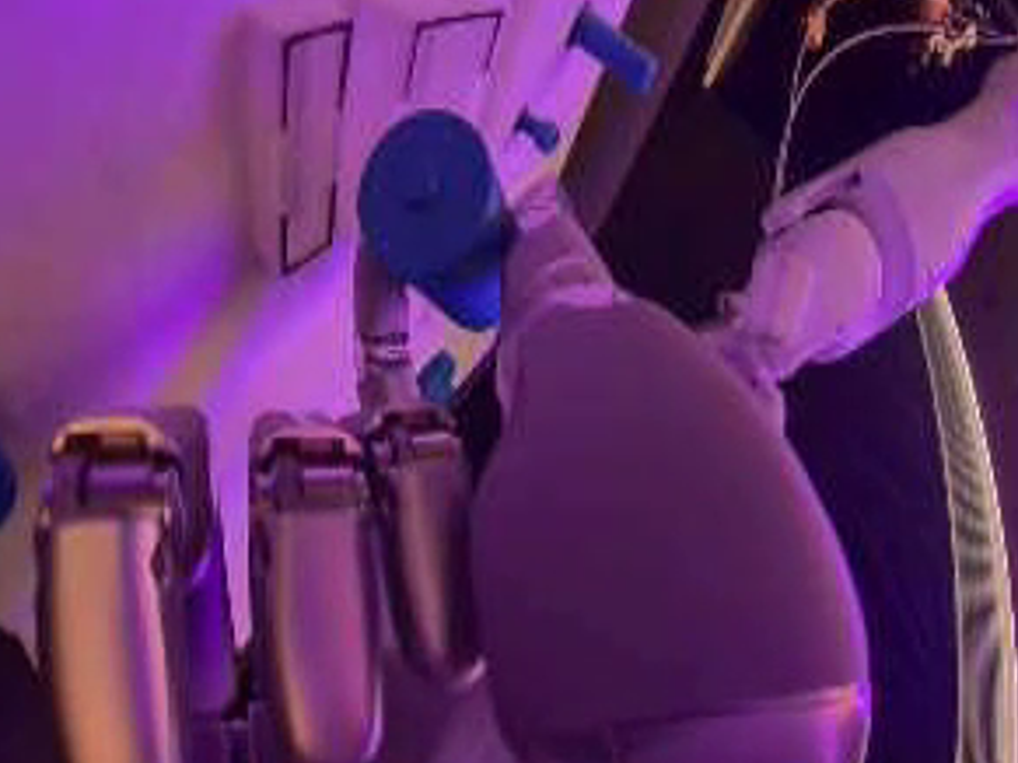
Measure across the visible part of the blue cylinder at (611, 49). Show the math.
Physical size ≈ 4.4 cm
Opposite edges: (575, 21), (652, 82)
Apparent size = √((652 - 575)² + (82 - 21)²) = 98 px
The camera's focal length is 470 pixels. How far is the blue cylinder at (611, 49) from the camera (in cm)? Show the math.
Depth = focal length · physical size / apparent size = 470 · 4.4 / 98 = 21.1 cm
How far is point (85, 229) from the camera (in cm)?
7.3
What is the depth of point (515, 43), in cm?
17.5
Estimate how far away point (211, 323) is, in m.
0.12
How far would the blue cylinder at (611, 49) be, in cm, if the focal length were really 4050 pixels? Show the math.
Depth = focal length · physical size / apparent size = 4050 · 4.4 / 98 = 181.8 cm
